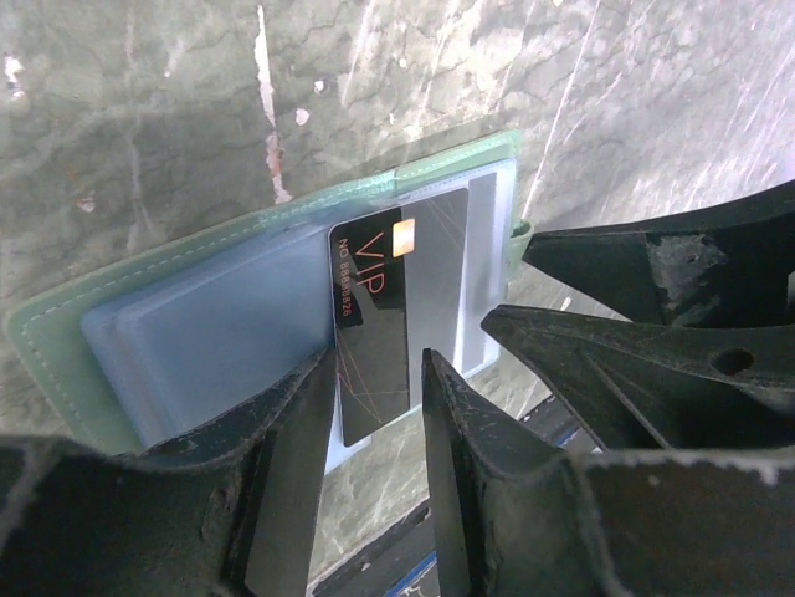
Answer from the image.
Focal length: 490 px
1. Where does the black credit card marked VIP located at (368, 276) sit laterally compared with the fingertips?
left 1.0 centimetres
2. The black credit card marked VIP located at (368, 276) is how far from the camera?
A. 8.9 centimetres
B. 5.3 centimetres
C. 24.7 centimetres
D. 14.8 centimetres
D
